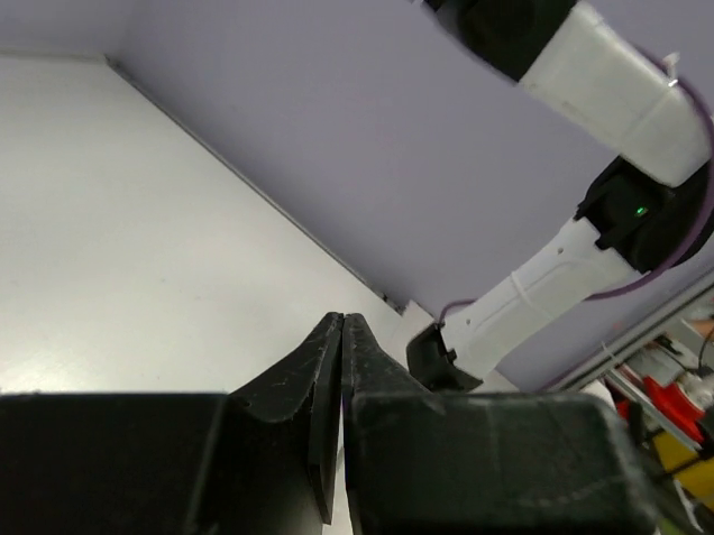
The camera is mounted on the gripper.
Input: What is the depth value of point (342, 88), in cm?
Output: 73.5
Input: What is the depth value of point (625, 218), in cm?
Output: 35.5
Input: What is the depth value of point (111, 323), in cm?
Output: 43.1
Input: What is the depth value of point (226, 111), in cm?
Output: 81.5
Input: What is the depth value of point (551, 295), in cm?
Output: 40.4
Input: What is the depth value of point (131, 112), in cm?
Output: 72.7
